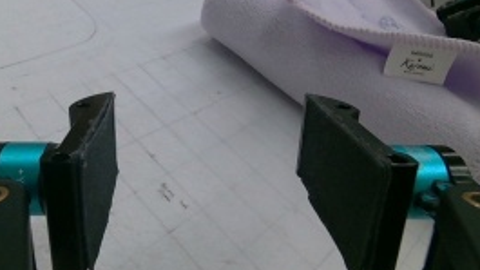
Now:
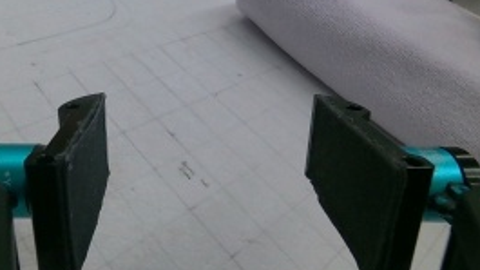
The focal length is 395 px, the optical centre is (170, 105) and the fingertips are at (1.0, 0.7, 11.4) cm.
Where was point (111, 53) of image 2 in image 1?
[92, 74]
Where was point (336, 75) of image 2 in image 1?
[310, 89]
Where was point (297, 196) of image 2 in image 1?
[275, 214]
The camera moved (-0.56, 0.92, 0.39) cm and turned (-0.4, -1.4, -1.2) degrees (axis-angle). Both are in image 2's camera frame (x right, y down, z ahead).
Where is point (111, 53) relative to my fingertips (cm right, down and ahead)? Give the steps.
Match in image 1: (92, 74)
Lens distortion: small
Without the rotation = (92, 74) rotated by (0.4, 1.4, 1.2) degrees = (103, 70)
Parallax in y = 70 - 53 = 17 px
Pixels from centre = 70 - 105 = -35 px
Depth = (focal length * move down - pixels from centre * move ahead) / parallax = (395 * 0.92 - (-35) * 0.39) / 17 = (363.4 - (-13.65)) / 17 = 377.05 / 17 = 22.2 cm
Right of the camera = (x - centre x) * depth / focal length = (111 - 170) * 22.2 / 395 = -3.3 cm
Down from the camera = (y - centre y) * depth / focal length = (53 - 105) * 22.2 / 395 = -2.9 cm
From the fingertips = (right, down, depth) - fingertips = (-3.3, -2.9, 22.2) - (1.0, 0.7, 11.4) = (-4.3, -3.6, 10.8) cm
Between the fingers? no
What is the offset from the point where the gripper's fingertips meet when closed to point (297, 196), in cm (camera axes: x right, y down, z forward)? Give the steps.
Match in image 1: (275, 214)
Lens distortion: small
Without the rotation = (275, 214) rotated by (0.4, 1.4, 1.2) degrees = (283, 214)
Parallax in y = 214 - 196 = 18 px
Pixels from centre = 214 - 105 = 109 px
Depth = (focal length * move down - pixels from centre * move ahead) / parallax = (395 * 0.92 - 109 * 0.39) / 18 = (363.4 - 42.51) / 18 = 320.89 / 18 = 17.8 cm
Right of the camera = (x - centre x) * depth / focal length = (297 - 170) * 17.8 / 395 = 5.7 cm
Down from the camera = (y - centre y) * depth / focal length = (196 - 105) * 17.8 / 395 = 4.1 cm
From the fingertips = (right, down, depth) - fingertips = (5.7, 4.1, 17.8) - (1.0, 0.7, 11.4) = (4.7, 3.4, 6.4) cm
Between the fingers? no
